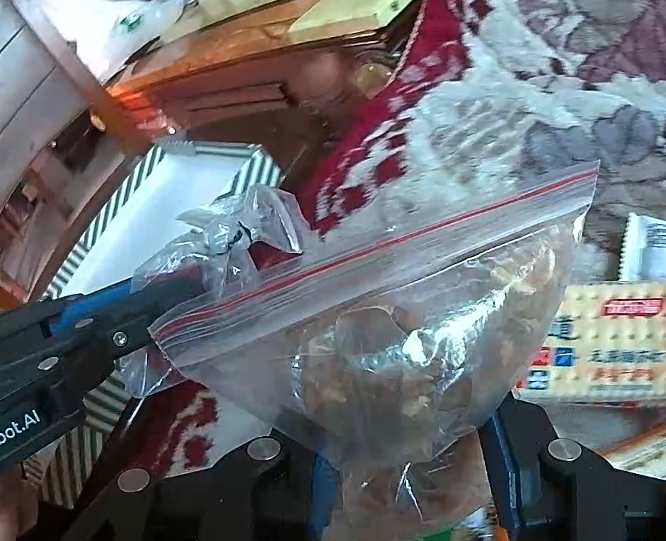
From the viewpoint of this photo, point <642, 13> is 9.8 inches away.
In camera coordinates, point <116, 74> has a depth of 45.7 inches.
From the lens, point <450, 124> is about 12.4 inches away.
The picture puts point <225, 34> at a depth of 28.9 inches.
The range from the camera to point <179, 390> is 12.1 inches.
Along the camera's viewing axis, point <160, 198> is 17.9 inches out.
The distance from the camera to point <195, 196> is 16.2 inches.
